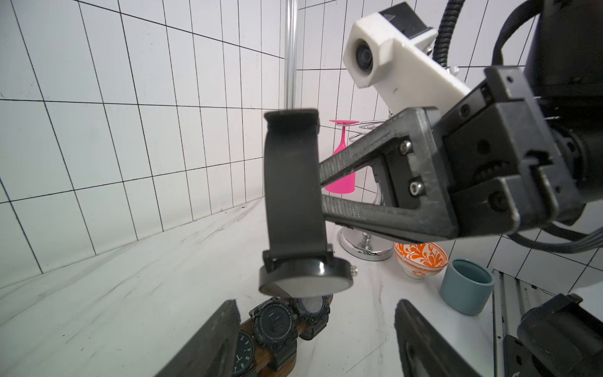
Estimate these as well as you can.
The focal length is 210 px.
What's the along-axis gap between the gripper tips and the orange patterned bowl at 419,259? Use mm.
275

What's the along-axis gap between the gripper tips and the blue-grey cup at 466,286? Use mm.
203

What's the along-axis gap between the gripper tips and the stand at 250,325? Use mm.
90

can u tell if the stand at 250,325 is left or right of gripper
left

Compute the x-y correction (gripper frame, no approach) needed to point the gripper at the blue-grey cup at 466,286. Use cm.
28.3 right, then 23.0 down

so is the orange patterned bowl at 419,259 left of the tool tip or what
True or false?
False

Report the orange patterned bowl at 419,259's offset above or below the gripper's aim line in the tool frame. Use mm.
239 down

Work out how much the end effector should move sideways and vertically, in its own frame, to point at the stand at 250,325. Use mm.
69 left, then 155 down

